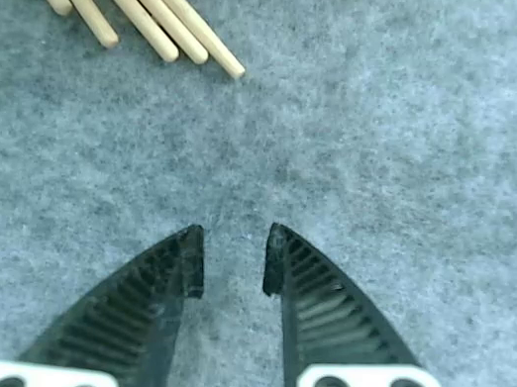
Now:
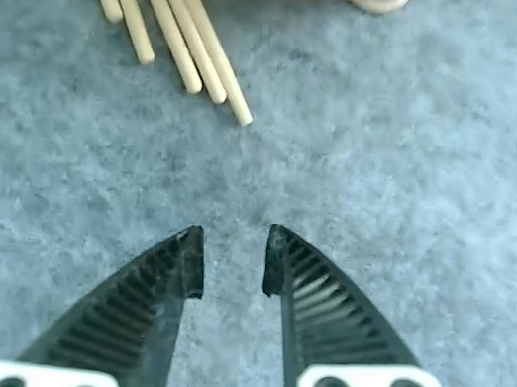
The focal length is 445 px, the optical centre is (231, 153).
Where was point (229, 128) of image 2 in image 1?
[221, 86]
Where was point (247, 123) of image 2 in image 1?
[240, 74]
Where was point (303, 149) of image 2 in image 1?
[313, 83]
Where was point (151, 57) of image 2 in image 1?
[114, 38]
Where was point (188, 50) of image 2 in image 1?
[152, 18]
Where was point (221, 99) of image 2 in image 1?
[203, 58]
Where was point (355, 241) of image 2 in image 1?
[405, 168]
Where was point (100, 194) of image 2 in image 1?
[104, 199]
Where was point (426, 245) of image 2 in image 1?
[496, 149]
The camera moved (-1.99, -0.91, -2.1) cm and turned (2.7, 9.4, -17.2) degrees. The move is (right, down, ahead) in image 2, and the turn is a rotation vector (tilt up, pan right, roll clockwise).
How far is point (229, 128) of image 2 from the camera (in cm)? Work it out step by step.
In image 1: (221, 86)
Lens distortion: small
With the camera's turn undone = (221, 86) rotated by (-2.7, -9.4, 17.2) degrees = (166, 95)
Shift in x = 166 - 229 = -63 px
Pixels from centre = 166 - 231 = -65 px
Depth = (focal length · move right - pixels from centre · move ahead) / shift = (445 · (-1.99) - (-65) · (-2.1)) / (-63) = (-885.55 - 136.5) / (-63) = -1022.05 / (-63) = 16.2 cm
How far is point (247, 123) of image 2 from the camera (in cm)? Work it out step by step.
In image 1: (240, 74)
Lens distortion: small
With the camera's turn undone = (240, 74) rotated by (-2.7, -9.4, 17.2) degrees = (188, 90)
Shift in x = 188 - 247 = -59 px
Pixels from centre = 188 - 231 = -43 px
Depth = (focal length · move right - pixels from centre · move ahead) / shift = (445 · (-1.99) - (-43) · (-2.1)) / (-59) = (-885.55 - 90.3) / (-59) = -975.85 / (-59) = 16.5 cm
